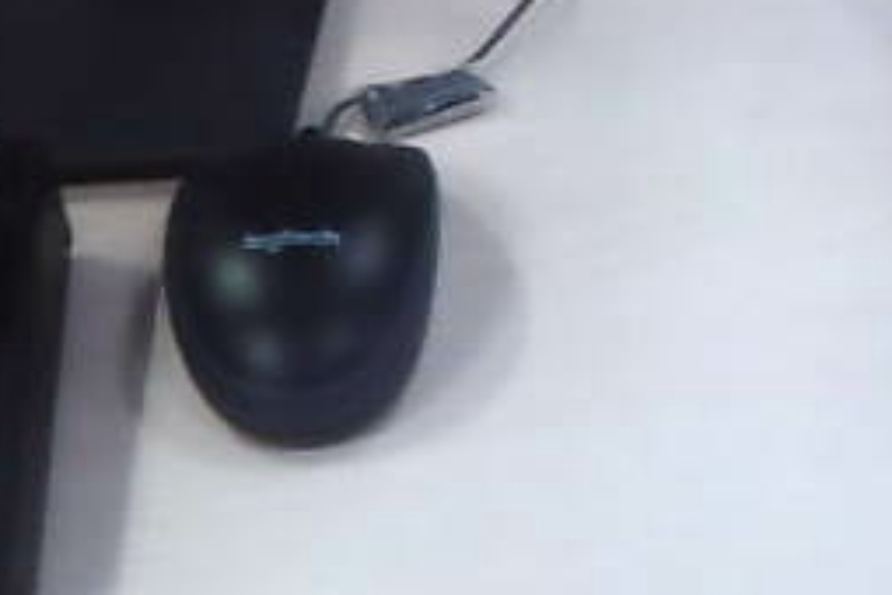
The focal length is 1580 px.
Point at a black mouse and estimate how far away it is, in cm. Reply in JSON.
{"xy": [302, 246], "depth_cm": 32.7}
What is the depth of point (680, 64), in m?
0.456
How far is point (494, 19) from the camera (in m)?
0.489
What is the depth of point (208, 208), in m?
0.340
